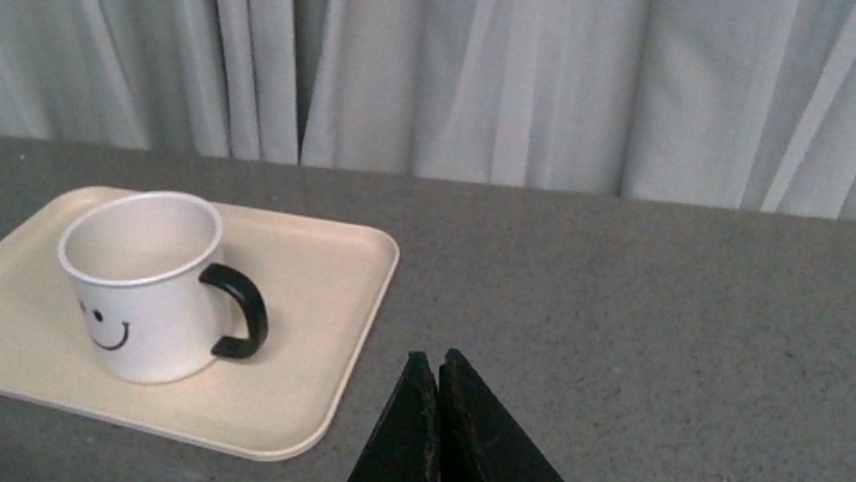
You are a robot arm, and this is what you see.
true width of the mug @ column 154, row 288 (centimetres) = 8.4
